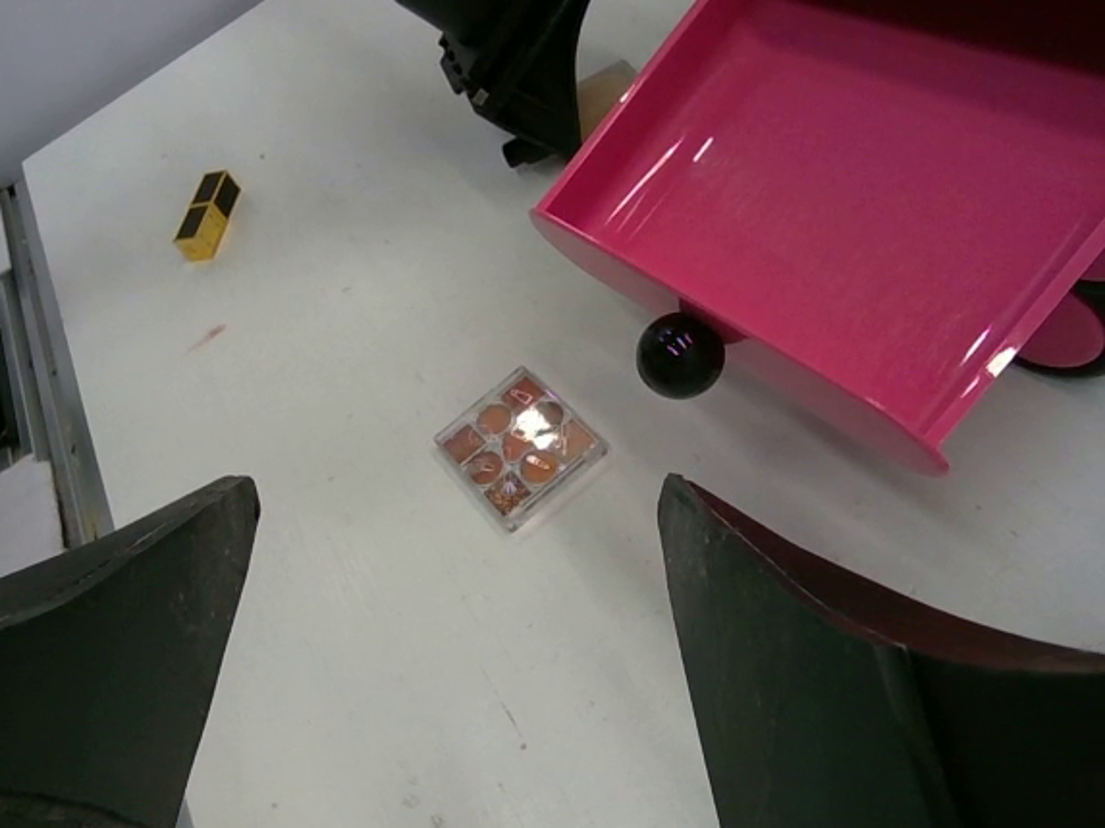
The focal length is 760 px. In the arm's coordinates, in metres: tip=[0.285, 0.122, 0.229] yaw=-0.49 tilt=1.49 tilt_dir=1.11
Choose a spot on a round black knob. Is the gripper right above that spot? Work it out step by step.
Round black knob: at (677, 348)
Going straight down, the gripper lands at: (619, 727)
Gap right in the picture ≈ 0.048 m
Gap up in the picture ≈ 0.096 m
Picture right, in the arm's axes = (cos(yaw), sin(yaw)) = (cos(-0.49), sin(-0.49)) = (0.882, -0.471)
Picture up, in the arm's axes = (-sin(yaw), cos(yaw)) = (0.471, 0.882)
Move = gap right · picture right + gap up · picture up = 0.048 · (0.882, -0.471) + 0.096 · (0.471, 0.882) = (0.088, 0.062) m
Target = tip + move = (0.285, 0.122) + (0.088, 0.062) = (0.373, 0.184) m
Distance to move = √(0.088² + 0.062²) = 0.108 m
Lined up (within 0.02 m)? 0.108 ≥ 0.02, so no
